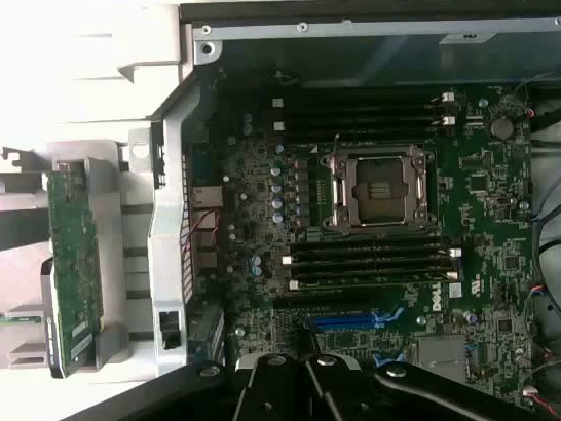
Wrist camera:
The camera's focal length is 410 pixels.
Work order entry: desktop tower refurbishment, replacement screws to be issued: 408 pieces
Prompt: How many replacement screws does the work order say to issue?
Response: The work order says to issue 408 pieces.

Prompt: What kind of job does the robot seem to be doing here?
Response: Assembling or servicing a computer

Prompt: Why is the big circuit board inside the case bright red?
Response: It isn't red; it's green.

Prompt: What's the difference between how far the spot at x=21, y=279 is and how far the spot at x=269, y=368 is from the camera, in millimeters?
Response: 261 mm more distance.

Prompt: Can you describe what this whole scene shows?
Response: An opened computer case is seen from above, with a green circuit board covered in slots, connectors and small components. A separate green card sits in a pale grey holder on the left, and dark gripper parts reach in from the bottom edge.

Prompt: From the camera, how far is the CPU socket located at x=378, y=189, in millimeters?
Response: That's 361 mm.

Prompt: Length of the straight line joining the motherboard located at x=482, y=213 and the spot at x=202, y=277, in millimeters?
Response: Straight line: 257 mm.

